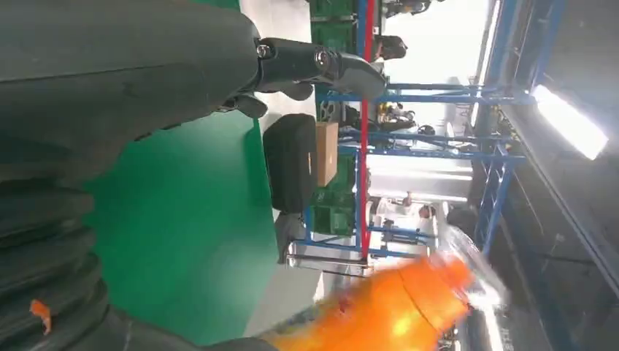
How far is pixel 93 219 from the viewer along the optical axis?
341mm

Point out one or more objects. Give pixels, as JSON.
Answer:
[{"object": "orange bottle", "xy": [393, 310]}, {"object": "ceiling light strip", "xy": [569, 121]}]

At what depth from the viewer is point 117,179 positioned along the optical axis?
370 mm
